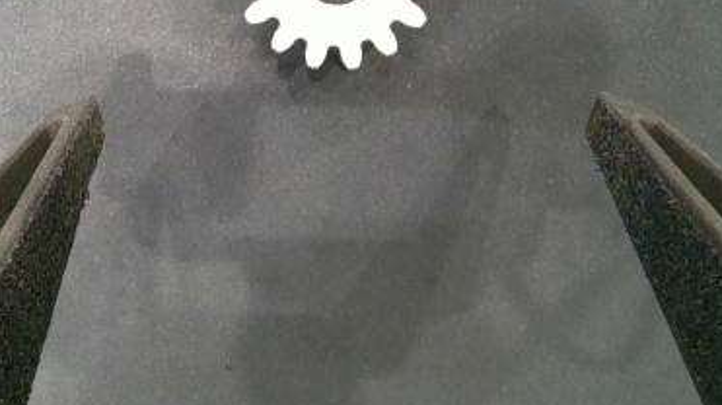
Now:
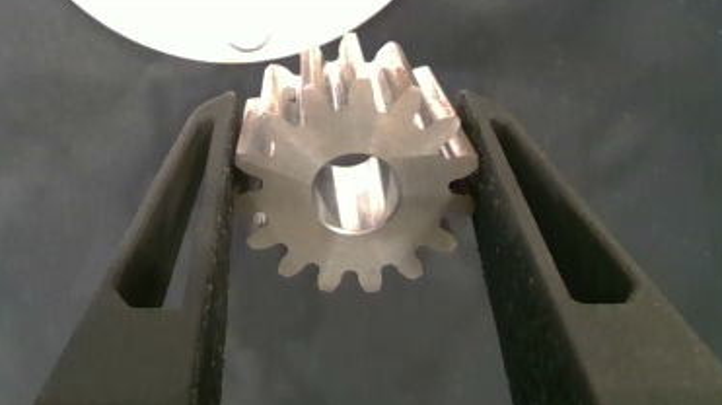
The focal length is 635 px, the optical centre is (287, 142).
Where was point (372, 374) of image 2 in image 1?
[237, 278]
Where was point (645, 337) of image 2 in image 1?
on the gripper
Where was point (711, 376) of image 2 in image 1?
on the gripper
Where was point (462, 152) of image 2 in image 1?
on the gripper
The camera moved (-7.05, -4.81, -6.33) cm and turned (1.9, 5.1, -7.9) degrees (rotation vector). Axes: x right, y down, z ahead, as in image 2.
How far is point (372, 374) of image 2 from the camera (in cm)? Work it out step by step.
Match in image 1: (237, 278)
Lens distortion: small
With the camera's turn undone = (237, 278) rotated by (-1.9, -5.1, 7.9) degrees = (159, 290)
Shift in x = 159 − 372 = -213 px
Pixels from centre = 159 − 287 = -128 px
Depth = (focal length × move right − pixels from centre × move ahead) ÷ shift = (635 × (-7.05) − (-128) × (-6.33)) ÷ (-213) = (-4476.75 − 810.24) ÷ (-213) = -5286.99 ÷ (-213) = 24.8 cm
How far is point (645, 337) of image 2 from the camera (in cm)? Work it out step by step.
Match in image 1: it moves with the camera, so can't triangulate
Estimated depth ≈ 7.1 cm
